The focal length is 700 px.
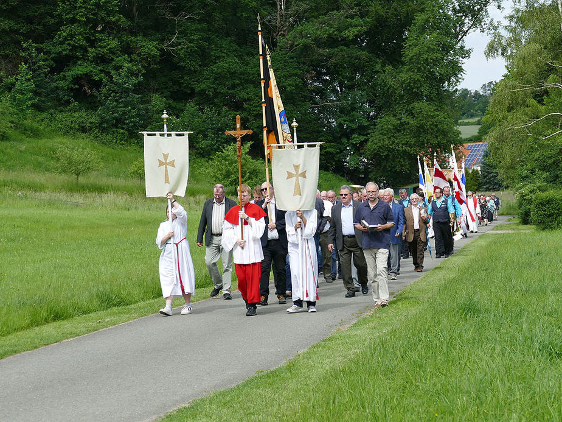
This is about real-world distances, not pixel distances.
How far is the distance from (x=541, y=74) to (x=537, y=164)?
20.8ft

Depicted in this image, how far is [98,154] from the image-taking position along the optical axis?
152ft

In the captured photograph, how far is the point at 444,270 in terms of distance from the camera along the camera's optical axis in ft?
57.3

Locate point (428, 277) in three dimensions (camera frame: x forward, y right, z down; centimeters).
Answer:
(1592, 334, 151)

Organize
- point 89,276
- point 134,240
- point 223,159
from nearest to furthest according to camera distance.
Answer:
point 89,276
point 134,240
point 223,159

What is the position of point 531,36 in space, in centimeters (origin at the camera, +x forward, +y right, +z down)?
(4084, 1452, -1013)

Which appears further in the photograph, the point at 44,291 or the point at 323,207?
the point at 323,207

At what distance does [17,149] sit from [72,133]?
22.0ft

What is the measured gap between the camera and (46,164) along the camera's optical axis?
43.0 meters

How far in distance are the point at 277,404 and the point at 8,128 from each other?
4331 centimetres

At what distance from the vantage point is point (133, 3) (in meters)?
57.5

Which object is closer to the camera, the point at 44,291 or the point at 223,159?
the point at 44,291

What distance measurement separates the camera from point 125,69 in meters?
52.0

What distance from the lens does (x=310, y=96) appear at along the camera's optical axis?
60844mm

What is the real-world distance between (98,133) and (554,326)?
154ft

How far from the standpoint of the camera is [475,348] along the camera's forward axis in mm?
6598

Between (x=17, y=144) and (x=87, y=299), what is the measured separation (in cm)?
3448

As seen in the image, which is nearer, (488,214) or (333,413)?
(333,413)

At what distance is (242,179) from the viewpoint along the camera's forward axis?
118ft

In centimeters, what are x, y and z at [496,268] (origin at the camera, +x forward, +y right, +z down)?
(1399, 427, 114)

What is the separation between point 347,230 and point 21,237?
42.9 feet

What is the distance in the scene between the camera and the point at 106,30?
5469cm

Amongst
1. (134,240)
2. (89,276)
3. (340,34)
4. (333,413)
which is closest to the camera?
(333,413)
